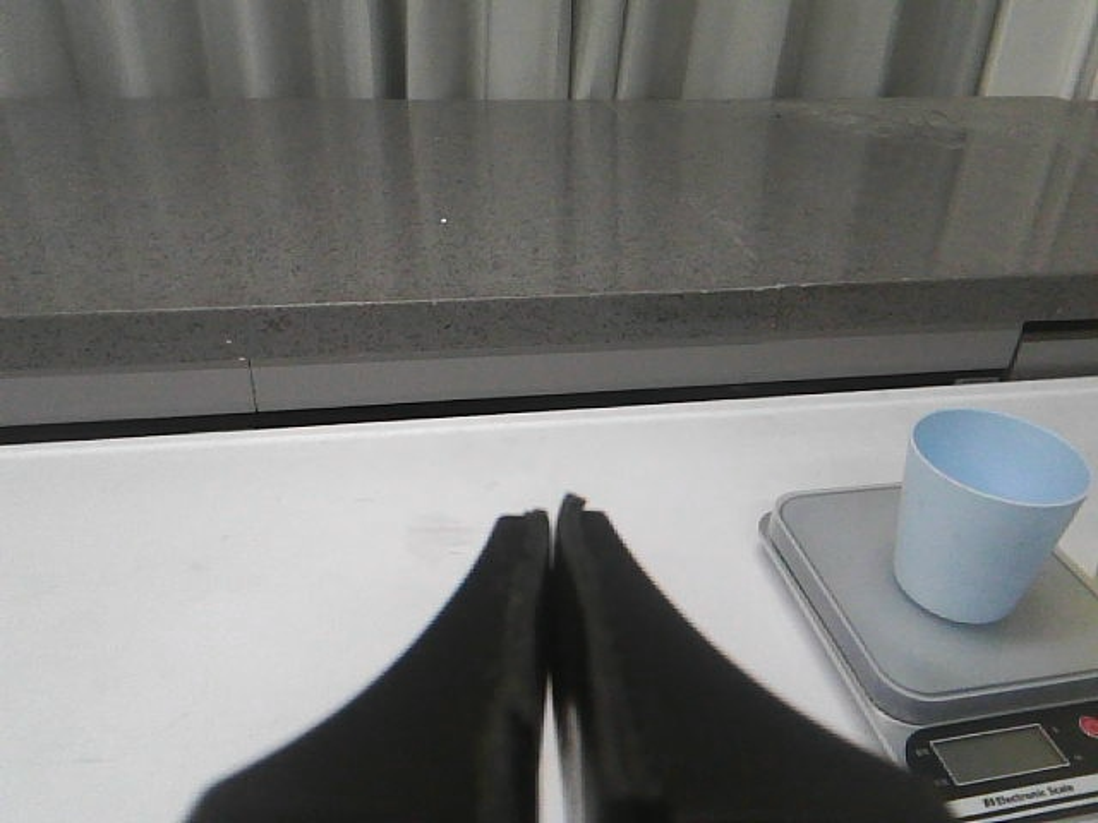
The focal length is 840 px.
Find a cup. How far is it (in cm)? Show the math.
Position in the image: (985, 556)
Opposite edges: (927, 607), (1021, 418)
Size in the image = √((1021 - 927)² + (607 - 418)²) = 211 px
Actual size ≈ 10.0 cm
Depth = focal length × actual size / size in the image = 840 × 10.0 / 211 = 39.8 cm
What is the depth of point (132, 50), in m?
1.02
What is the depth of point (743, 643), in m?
0.44
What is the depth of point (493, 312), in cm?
57.2
